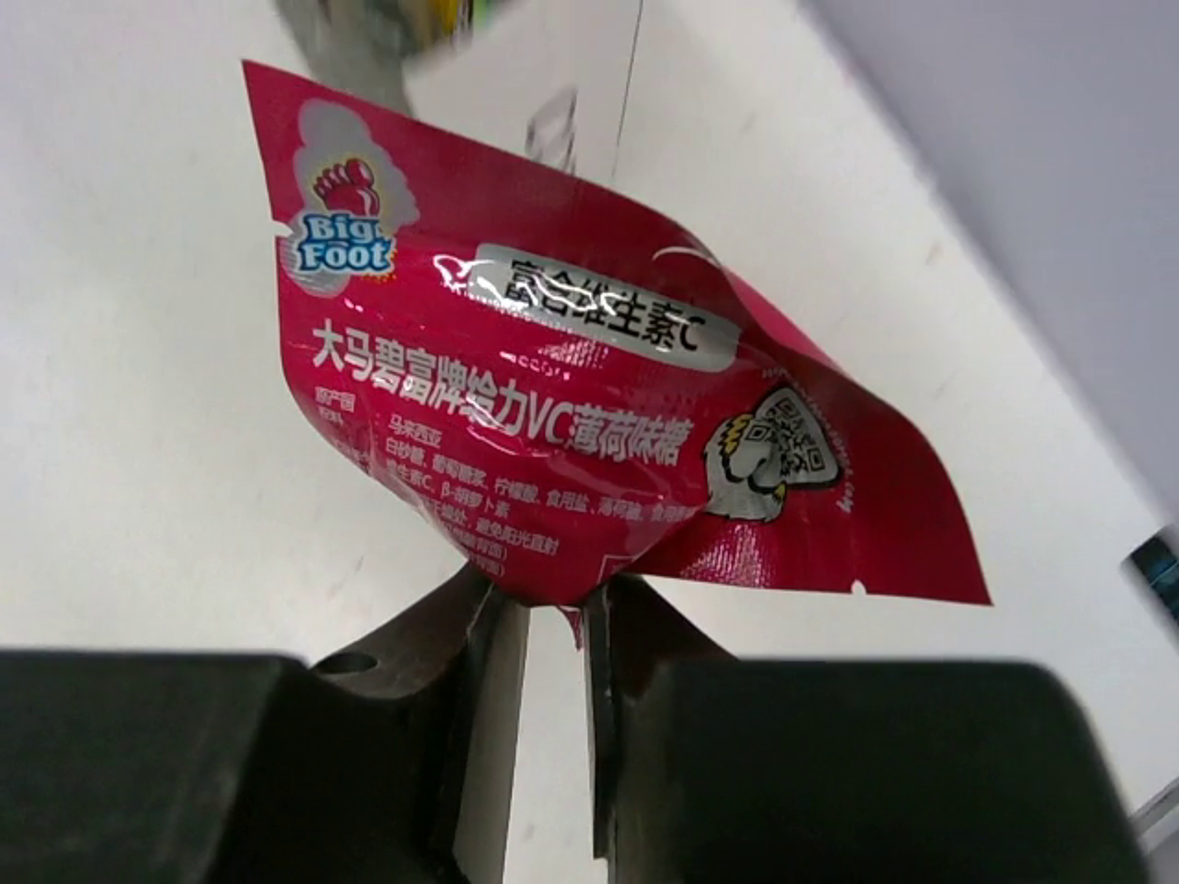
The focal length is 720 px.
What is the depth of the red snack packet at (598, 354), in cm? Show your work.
Actual size ~ 4.9 cm
Endpoints: (446, 535), (696, 239)
Apparent size = sqrt((696 - 446)**2 + (535 - 239)**2) = 387 px
Distance from the camera = focal length * actual size / apparent size = 720 * 4.9 / 387 = 9.1 cm
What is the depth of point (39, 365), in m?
0.39
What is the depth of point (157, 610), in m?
0.38
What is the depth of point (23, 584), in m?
0.38
